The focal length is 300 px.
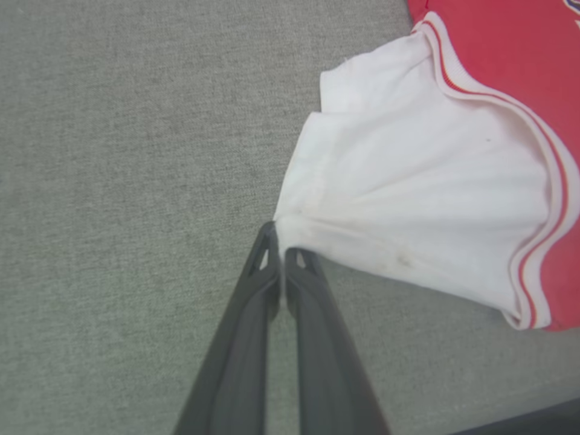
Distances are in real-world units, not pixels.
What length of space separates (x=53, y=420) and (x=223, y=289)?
86 mm

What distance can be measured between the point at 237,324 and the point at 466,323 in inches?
4.37

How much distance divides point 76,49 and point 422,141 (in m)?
0.191

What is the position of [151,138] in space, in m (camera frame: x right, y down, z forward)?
(-0.066, -0.038, 0.140)

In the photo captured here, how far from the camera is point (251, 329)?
6.6 centimetres

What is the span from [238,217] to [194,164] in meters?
0.033

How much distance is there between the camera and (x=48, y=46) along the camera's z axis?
160 millimetres

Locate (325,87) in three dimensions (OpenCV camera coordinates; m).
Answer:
(0.018, -0.065, 0.144)

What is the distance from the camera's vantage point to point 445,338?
0.127 meters

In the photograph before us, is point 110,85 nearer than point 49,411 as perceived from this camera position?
No

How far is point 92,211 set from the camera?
0.437 feet

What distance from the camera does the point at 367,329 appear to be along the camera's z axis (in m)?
0.126

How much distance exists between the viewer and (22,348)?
0.404ft

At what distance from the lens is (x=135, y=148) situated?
0.456 feet

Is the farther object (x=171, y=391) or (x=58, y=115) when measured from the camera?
(x=58, y=115)

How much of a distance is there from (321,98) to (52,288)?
14.9 cm

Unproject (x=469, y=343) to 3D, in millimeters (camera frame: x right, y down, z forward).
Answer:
(79, 56, 127)

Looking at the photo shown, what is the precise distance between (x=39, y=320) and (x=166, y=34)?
15.2 cm

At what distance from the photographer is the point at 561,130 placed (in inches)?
5.34

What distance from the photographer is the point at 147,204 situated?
133 mm

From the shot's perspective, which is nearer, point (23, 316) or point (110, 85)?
point (23, 316)
